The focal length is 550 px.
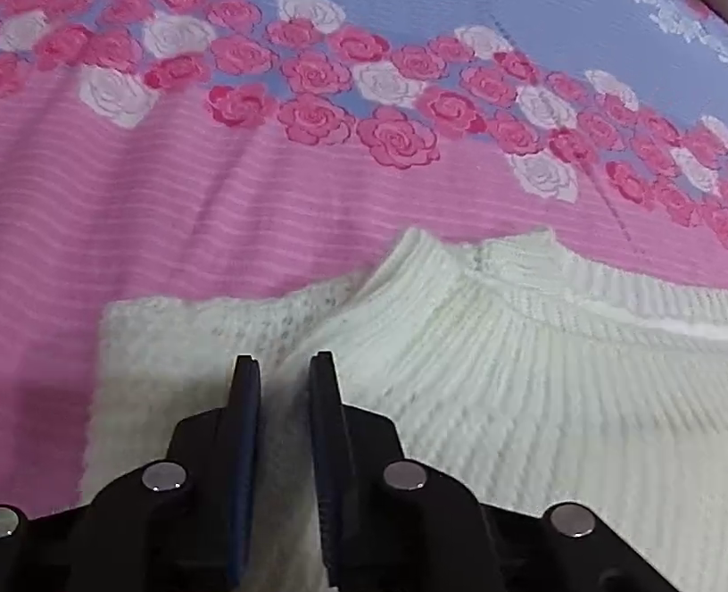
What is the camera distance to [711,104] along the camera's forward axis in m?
0.34

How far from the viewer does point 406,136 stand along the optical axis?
0.750 feet

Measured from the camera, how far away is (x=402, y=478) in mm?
82

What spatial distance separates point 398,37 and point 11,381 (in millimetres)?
252

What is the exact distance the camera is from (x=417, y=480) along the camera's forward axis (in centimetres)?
8.2

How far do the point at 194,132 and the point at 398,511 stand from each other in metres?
0.17

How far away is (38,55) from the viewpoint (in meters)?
0.20

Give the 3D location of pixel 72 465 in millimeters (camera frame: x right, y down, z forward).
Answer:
(-74, 47, 124)

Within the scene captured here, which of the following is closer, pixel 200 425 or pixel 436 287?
pixel 200 425

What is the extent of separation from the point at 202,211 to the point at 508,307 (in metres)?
0.11

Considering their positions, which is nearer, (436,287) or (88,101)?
(436,287)

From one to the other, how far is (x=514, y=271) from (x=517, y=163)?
76 mm

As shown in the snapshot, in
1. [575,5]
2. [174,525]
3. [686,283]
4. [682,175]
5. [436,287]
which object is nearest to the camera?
[174,525]

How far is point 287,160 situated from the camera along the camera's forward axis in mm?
204

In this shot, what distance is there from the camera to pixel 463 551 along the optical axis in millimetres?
68

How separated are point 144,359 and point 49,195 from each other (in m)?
0.08

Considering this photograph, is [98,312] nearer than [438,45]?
Yes

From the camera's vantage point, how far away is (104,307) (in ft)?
0.48

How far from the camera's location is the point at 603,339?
17.8 centimetres

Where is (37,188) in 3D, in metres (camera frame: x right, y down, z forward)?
(-0.113, -0.035, 0.164)

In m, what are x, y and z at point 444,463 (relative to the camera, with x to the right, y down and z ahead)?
(0.021, 0.043, 0.136)

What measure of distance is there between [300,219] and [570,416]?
0.365 feet

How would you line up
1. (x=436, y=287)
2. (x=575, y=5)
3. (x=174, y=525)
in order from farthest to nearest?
1. (x=575, y=5)
2. (x=436, y=287)
3. (x=174, y=525)
